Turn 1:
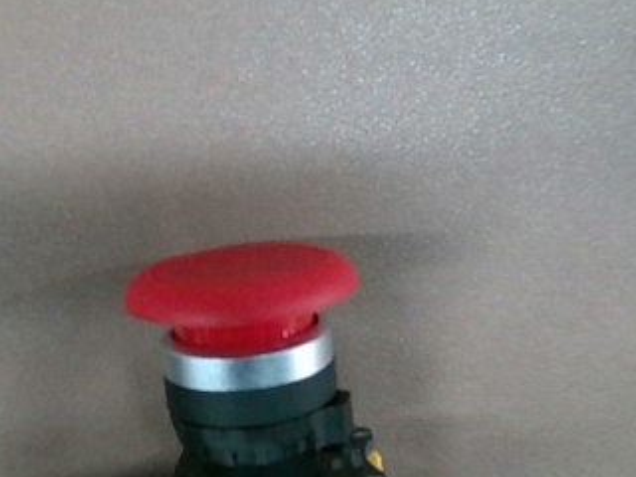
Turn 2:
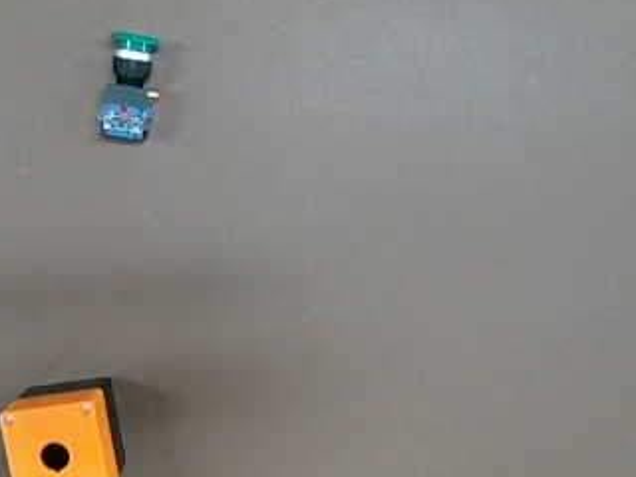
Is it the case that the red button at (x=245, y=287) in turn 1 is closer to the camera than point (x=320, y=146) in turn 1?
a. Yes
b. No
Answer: a.
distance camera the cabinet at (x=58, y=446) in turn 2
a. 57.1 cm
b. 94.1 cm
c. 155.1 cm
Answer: a.
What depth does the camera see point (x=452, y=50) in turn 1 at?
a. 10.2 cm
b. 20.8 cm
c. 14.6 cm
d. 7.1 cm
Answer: c.
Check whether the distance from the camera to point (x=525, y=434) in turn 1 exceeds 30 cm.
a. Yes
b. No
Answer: b.
